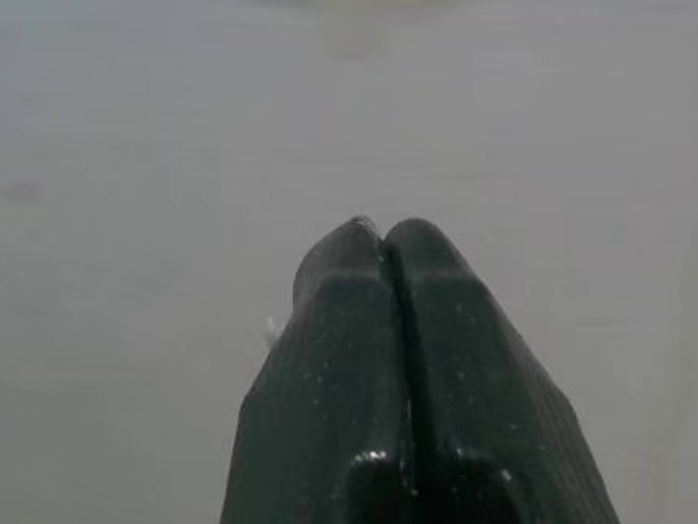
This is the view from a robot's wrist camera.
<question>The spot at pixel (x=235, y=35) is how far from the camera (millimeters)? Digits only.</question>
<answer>380</answer>
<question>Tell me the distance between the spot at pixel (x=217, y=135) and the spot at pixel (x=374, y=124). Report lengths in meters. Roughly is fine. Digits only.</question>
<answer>0.11</answer>
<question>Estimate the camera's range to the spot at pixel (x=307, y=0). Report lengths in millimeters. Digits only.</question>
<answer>362</answer>
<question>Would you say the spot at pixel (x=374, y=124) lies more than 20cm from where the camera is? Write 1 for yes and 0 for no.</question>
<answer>1</answer>
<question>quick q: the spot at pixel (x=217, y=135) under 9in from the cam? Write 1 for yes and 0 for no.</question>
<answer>0</answer>
